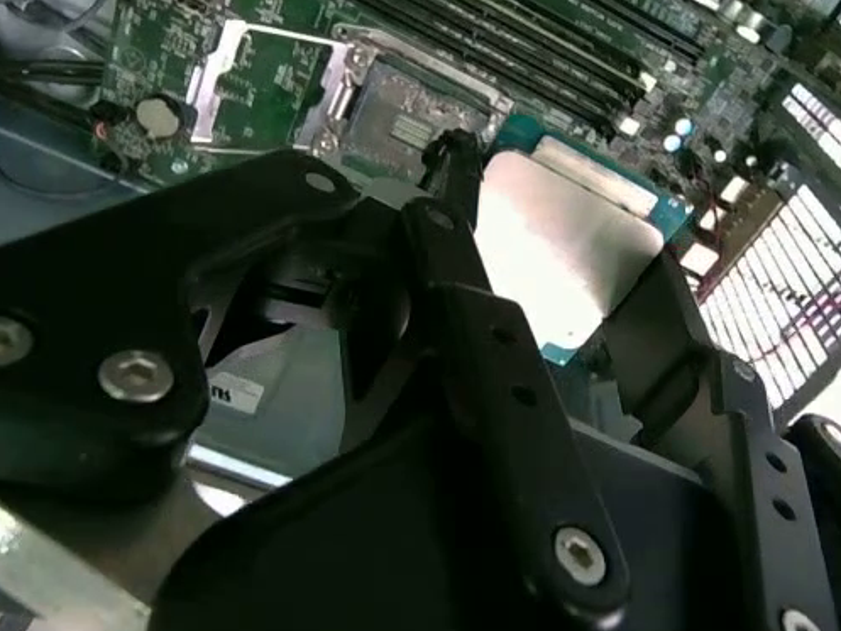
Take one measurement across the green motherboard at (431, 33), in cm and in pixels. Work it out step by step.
Actual size ≈ 31.6 cm
Opposite edges: (115, 33), (806, 33)
Size in the image = 806 - 115 = 691 px
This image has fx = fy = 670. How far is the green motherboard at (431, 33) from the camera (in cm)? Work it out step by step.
Depth = focal length · actual size / size in the image = 670 · 31.6 / 691 = 30.6 cm
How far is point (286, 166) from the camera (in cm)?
10.8
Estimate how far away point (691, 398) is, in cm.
12.2
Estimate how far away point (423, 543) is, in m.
0.067
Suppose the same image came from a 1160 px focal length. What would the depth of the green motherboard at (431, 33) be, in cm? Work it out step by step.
Depth = focal length · actual size / size in the image = 1160 · 31.6 / 691 = 53.0 cm
